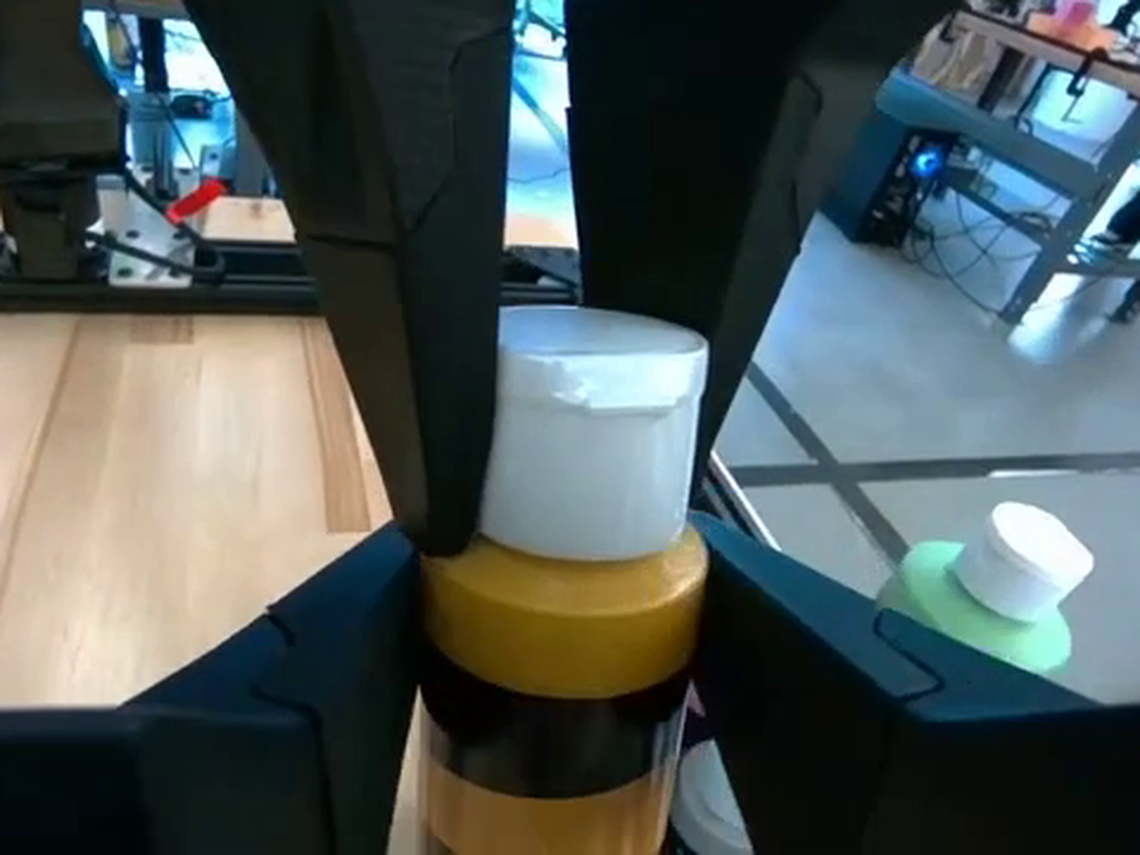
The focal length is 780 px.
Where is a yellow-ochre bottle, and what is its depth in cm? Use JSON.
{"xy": [561, 606], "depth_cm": 8.0}
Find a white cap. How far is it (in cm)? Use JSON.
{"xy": [1027, 566], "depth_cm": 21.1}
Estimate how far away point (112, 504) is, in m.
0.380
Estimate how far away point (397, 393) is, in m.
0.076
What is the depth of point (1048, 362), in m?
2.574
